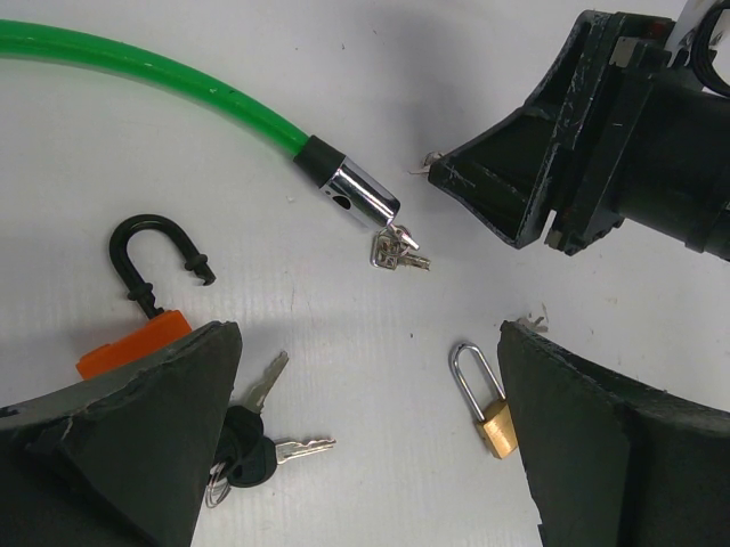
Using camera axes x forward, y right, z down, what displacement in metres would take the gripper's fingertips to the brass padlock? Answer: (0.122, 0.079, 0.073)
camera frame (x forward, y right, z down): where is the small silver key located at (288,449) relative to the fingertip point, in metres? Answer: (0.064, -0.037, 0.064)
